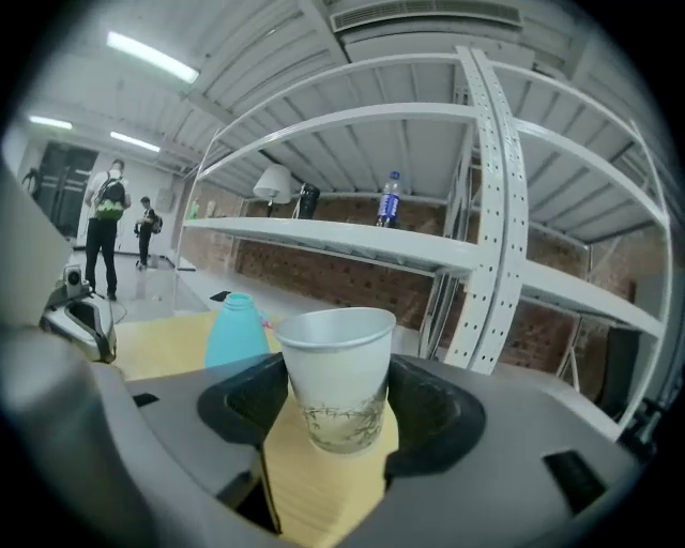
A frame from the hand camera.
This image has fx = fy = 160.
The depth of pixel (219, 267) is 1.890 m.
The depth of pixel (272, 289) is 1.210 m.
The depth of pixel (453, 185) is 0.624 m.
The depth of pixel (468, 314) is 0.264 m.
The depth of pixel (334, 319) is 0.111 m.
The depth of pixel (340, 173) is 0.825 m.
